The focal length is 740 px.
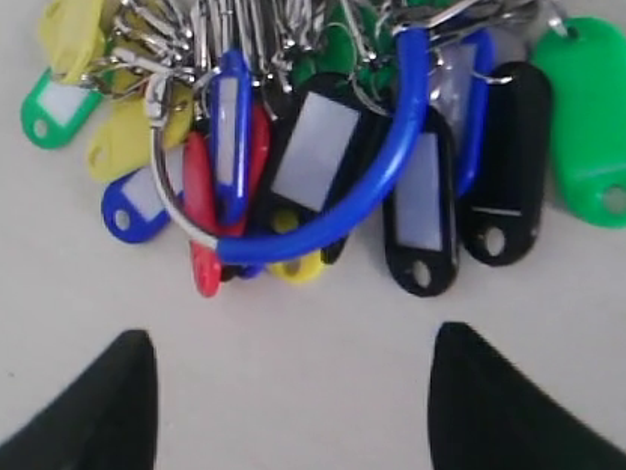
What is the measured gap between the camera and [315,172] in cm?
18.9

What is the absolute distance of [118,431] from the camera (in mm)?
98

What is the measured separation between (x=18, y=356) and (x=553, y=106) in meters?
0.19

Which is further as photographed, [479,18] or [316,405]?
[316,405]

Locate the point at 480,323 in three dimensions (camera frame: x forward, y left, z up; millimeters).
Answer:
(176, -39, -20)

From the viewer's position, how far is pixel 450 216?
0.17 m

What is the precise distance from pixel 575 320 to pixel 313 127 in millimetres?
77

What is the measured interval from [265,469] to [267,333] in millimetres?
35

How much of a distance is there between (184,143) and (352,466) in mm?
100

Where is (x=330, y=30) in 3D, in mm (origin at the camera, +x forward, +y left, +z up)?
(192, -5, 54)

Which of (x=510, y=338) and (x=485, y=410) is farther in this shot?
(x=510, y=338)

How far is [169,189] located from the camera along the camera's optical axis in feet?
0.67

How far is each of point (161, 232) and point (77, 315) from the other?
4.4 cm

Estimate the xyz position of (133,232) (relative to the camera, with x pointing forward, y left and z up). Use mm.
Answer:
(230, 56, 1)

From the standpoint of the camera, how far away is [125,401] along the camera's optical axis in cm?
10.0

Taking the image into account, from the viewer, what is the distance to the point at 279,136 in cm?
19.3

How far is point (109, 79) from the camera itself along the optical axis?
9.35 inches

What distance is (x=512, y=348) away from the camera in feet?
0.56

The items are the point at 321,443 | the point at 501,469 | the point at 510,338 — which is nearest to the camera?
the point at 501,469

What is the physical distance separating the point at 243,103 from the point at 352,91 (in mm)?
29

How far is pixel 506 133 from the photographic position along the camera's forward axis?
17.1cm

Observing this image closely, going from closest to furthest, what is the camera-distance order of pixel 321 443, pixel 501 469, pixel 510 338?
pixel 501 469 < pixel 510 338 < pixel 321 443

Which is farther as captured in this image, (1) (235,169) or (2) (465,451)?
(1) (235,169)
